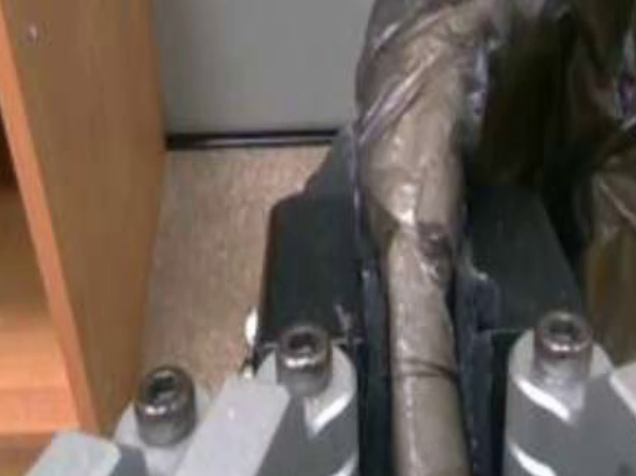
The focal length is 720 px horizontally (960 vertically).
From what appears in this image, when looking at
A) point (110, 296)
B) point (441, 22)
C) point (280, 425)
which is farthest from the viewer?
point (110, 296)

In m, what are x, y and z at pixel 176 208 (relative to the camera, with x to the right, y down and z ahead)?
(-0.139, -0.022, 0.718)

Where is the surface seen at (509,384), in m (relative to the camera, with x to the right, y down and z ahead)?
(0.026, 0.015, 0.100)

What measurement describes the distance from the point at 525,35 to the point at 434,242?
0.053 meters

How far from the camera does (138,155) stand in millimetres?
603

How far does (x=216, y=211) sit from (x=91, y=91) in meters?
0.262

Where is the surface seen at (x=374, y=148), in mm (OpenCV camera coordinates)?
(10, -12, 125)

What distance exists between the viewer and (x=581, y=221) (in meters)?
0.205

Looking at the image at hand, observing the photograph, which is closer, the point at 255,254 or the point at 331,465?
the point at 331,465

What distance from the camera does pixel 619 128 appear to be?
19.3 cm

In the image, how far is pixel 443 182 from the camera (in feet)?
0.394

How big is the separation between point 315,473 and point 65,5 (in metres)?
0.361

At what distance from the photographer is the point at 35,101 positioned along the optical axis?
363 millimetres

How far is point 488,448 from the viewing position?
4.25 inches

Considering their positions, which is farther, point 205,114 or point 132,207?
point 205,114

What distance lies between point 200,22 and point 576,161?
0.547 meters

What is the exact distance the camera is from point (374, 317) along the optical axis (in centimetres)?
11.3

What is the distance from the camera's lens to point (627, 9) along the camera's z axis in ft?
0.568

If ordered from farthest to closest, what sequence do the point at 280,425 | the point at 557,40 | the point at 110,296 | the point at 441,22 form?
the point at 110,296 > the point at 557,40 > the point at 441,22 > the point at 280,425

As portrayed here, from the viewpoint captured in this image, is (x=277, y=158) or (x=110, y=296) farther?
(x=277, y=158)

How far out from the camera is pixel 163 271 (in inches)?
26.42

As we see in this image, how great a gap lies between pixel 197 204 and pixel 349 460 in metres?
0.635

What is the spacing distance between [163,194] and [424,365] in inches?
25.41
